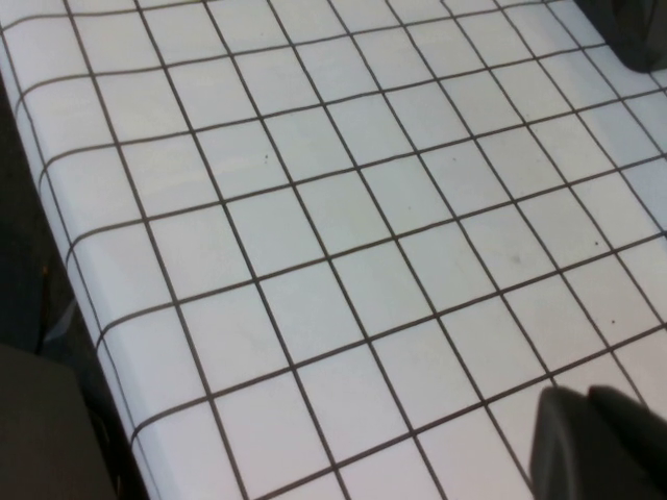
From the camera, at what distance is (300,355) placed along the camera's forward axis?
0.295 meters

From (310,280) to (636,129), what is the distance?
24.1 cm

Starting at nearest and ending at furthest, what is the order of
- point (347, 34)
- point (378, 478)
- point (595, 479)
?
point (595, 479)
point (378, 478)
point (347, 34)

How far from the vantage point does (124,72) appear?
352 millimetres

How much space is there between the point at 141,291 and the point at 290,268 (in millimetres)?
71

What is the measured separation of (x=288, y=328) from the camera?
0.300 meters

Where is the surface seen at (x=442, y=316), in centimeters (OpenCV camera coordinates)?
(5.5, 2.6, 31.7)

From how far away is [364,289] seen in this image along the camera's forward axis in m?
0.316

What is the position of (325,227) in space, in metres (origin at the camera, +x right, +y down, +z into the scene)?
(-0.003, -0.019, 0.329)

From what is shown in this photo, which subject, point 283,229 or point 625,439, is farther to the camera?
point 283,229

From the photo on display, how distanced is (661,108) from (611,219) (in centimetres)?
10.7

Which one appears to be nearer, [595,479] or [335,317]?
[595,479]

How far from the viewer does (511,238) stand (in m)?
0.346

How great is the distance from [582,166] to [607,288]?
81 millimetres

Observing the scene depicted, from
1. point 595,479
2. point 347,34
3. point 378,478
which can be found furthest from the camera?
point 347,34

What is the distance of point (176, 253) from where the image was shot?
308 mm

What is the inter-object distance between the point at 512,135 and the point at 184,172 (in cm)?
19.4

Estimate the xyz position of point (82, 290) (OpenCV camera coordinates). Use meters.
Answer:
(-0.117, 0.013, 0.300)

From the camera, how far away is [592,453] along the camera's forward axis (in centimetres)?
9.1

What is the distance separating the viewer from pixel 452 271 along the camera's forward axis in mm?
330

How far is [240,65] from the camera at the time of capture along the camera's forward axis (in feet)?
1.211

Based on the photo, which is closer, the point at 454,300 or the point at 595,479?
the point at 595,479

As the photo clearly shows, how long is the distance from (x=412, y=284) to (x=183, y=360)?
11.8 cm
